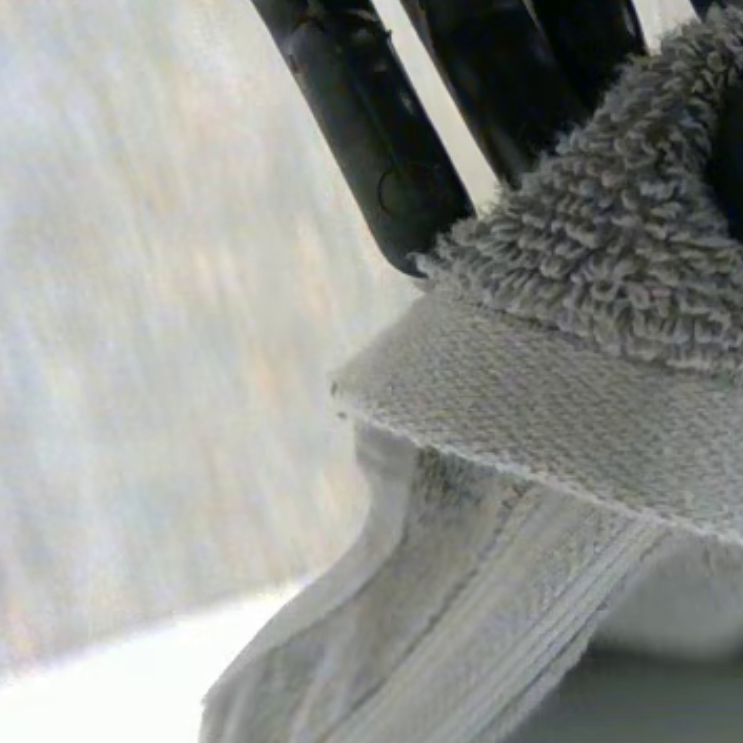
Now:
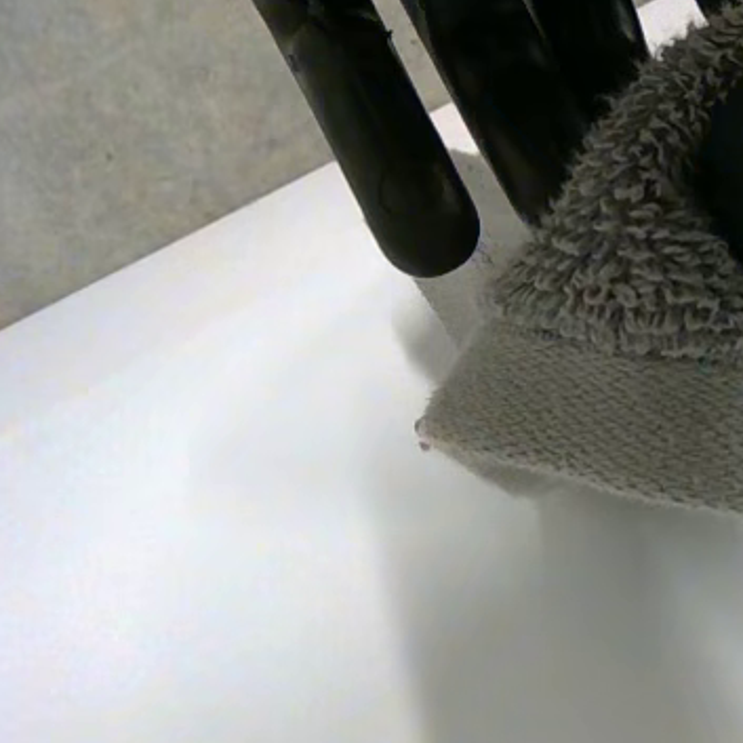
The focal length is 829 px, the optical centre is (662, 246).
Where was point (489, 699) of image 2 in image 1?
out of view
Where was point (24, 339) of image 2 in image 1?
[45, 701]
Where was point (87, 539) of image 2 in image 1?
out of view
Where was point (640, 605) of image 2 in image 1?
out of view
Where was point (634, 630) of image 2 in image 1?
out of view
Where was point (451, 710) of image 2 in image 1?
out of view
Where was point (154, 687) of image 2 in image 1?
out of view
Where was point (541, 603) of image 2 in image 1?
out of view
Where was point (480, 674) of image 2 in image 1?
out of view
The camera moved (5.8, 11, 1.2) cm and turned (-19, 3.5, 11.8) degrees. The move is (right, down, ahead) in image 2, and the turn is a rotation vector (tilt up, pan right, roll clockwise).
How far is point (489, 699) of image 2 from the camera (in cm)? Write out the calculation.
Same point in image 1: out of view, so can't triangulate
Depth ≈ 24.6 cm
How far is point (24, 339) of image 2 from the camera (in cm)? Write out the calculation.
Same point in image 1: (45, 701)
Lens distortion: too large to triangulate
Depth ≈ 51.6 cm
